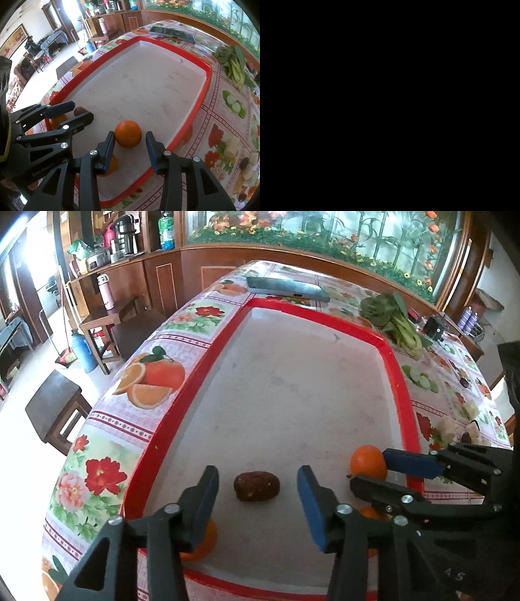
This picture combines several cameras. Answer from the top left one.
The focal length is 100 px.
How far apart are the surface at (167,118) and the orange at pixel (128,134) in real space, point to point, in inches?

2.5

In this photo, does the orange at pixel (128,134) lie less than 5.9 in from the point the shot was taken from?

yes

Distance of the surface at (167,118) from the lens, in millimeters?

135

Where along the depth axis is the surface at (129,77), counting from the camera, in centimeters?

18.1

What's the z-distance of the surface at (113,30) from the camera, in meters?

1.074

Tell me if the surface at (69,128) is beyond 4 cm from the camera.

yes

